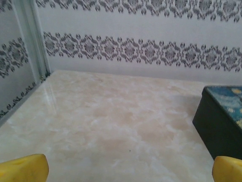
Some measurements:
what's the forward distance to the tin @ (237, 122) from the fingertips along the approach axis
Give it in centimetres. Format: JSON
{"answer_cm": 12.9}
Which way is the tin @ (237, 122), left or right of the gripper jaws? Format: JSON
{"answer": "right"}
